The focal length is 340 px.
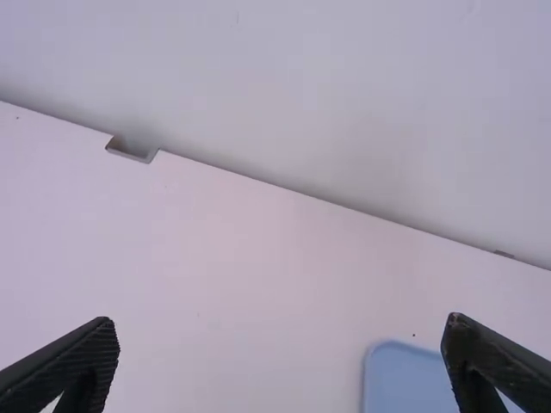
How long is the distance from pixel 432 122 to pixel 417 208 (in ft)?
0.48

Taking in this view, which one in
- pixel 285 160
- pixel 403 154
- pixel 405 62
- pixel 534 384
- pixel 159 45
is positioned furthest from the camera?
pixel 285 160

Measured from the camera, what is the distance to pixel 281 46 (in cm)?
35.1

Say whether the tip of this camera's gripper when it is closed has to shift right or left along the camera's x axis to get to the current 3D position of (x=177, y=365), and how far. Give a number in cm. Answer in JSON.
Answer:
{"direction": "left", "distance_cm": 9.5}

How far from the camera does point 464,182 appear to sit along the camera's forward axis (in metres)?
0.43

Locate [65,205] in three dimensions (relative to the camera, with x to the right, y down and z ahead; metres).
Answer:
(-0.247, -0.006, 0.391)

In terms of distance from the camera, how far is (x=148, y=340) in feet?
1.07

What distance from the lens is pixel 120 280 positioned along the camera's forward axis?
35.3cm

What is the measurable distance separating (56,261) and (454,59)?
451 mm

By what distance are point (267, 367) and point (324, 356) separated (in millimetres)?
62

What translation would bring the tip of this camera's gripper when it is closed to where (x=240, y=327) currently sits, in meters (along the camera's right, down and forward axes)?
(-0.038, 0.088, 0.258)

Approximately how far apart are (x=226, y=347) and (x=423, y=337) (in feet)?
0.75

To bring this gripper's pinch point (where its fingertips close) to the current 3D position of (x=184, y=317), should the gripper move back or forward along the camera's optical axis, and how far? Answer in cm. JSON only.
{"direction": "forward", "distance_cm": 25.2}

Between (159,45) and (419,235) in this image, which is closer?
(159,45)

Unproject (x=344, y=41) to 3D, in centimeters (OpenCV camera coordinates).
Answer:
(6.8, -16.8, 33.3)

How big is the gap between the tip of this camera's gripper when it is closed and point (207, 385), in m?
0.26

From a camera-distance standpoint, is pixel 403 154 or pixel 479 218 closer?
pixel 403 154

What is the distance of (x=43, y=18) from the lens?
38.0 centimetres

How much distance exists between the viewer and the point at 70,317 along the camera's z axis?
322mm

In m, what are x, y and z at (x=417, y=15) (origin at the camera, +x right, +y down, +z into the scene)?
(0.127, -0.176, 0.303)

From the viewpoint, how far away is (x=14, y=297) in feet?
1.05

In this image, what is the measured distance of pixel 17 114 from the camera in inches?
17.92

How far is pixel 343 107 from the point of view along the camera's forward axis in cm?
38.9

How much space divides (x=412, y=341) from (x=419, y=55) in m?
0.31

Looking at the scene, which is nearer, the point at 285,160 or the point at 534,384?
the point at 534,384

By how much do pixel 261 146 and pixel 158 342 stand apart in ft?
0.88

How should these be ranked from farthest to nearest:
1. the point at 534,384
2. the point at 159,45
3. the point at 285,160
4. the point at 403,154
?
the point at 285,160, the point at 403,154, the point at 159,45, the point at 534,384
